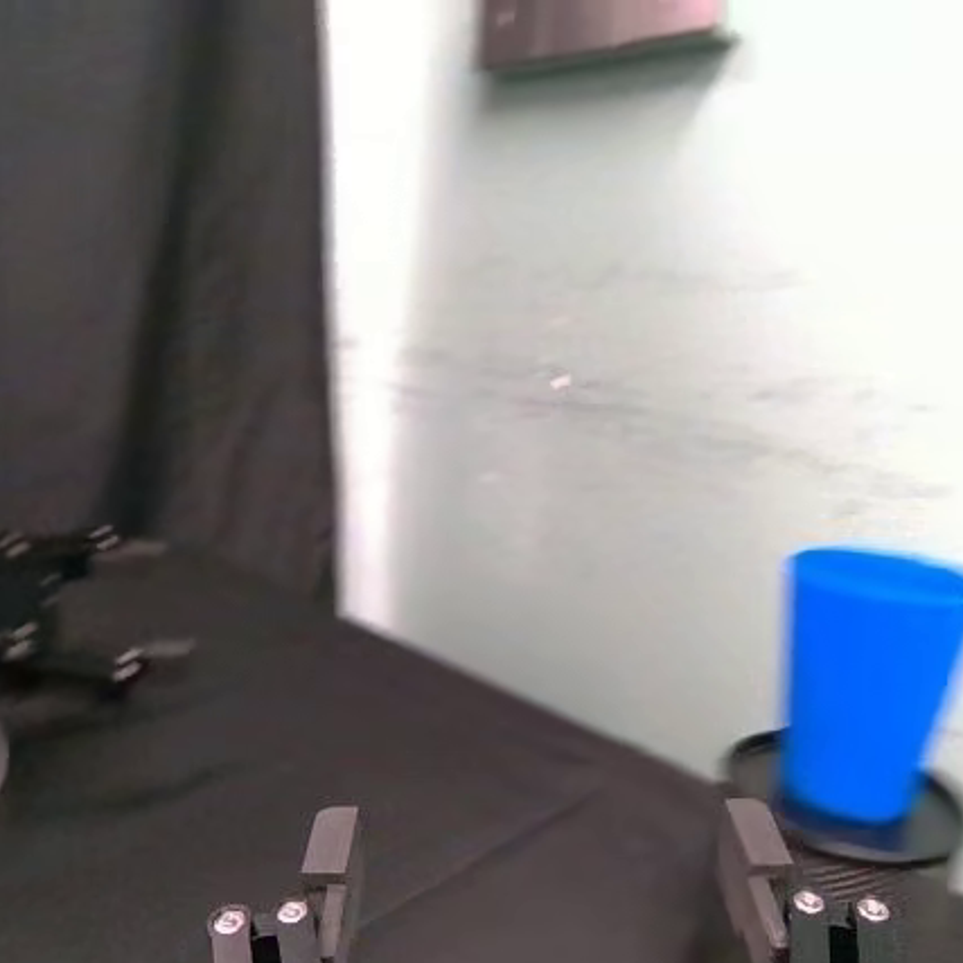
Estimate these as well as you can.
**What size is the blue cup along its longest edge?**
9.6 cm.

**Estimate the camera's range to the blue cup.**
27.1 cm.

